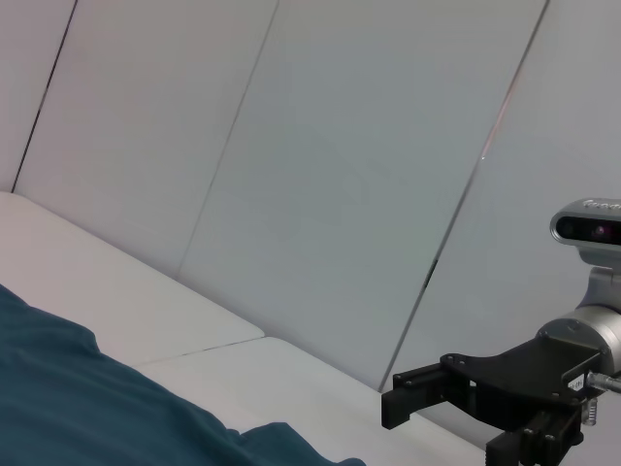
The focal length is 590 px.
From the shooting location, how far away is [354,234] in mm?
886

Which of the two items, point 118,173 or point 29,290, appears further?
point 118,173

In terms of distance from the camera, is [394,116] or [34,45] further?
[34,45]

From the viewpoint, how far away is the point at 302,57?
924 mm

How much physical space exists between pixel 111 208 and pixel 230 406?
0.563 meters

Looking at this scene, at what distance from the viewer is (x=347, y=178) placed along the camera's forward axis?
0.892m

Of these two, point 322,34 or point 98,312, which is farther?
point 322,34

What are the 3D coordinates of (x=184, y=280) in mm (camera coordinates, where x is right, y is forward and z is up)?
(-201, 999, -73)

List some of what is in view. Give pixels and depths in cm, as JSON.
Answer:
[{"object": "shirt", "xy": [79, 409], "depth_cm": 49.3}]

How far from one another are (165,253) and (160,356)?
14.58 inches

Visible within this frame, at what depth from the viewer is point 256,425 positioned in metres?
0.599

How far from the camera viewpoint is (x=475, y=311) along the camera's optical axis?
2.681 feet

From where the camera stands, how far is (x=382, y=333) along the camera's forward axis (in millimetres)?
866

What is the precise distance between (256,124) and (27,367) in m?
0.548

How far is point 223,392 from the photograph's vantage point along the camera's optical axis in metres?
0.646

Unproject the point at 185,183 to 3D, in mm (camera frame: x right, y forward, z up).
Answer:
(-201, 1004, 90)

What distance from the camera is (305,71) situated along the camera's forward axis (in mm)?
922

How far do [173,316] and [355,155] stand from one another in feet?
1.160
